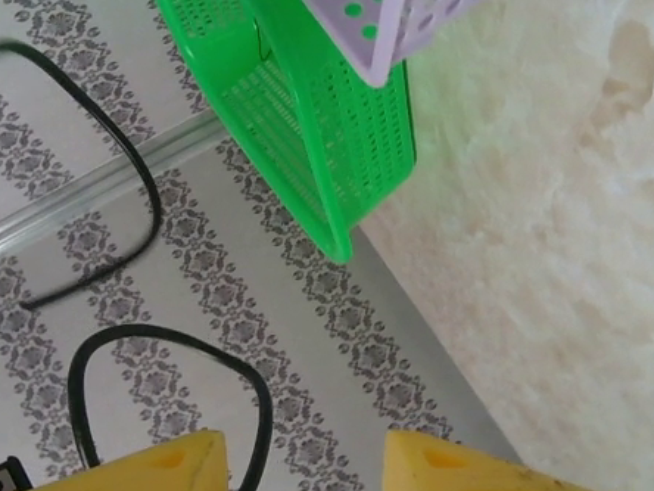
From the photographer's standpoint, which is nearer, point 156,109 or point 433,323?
point 433,323

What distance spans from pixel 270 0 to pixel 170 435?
0.599m

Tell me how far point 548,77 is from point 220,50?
0.464m

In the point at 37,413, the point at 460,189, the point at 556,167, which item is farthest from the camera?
the point at 37,413

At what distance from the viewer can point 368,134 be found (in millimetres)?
409

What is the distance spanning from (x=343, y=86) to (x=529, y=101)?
11.4 centimetres

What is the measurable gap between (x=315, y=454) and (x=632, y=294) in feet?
1.670

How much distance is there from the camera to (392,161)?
44.6 centimetres

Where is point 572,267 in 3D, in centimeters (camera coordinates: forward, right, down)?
(35.4, 14.7, 1.3)

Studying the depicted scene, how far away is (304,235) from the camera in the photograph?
83.5 centimetres

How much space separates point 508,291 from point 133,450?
52.9 centimetres

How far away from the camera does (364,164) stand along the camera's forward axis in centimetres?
42.4

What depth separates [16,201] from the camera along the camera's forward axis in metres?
0.801

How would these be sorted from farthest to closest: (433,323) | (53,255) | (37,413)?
(53,255)
(37,413)
(433,323)

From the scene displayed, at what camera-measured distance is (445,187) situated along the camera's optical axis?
1.497 feet

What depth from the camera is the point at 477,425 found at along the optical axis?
0.738 metres

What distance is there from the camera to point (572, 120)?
0.284m

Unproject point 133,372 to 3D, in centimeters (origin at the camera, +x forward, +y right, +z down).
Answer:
(76.8, -26.0, 17.0)

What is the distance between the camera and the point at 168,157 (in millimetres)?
869

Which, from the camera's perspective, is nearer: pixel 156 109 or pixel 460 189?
pixel 460 189

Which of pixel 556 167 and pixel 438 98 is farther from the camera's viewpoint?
pixel 438 98

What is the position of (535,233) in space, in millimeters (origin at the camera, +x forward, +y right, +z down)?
(372, 131, -7)

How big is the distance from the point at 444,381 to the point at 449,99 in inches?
18.55
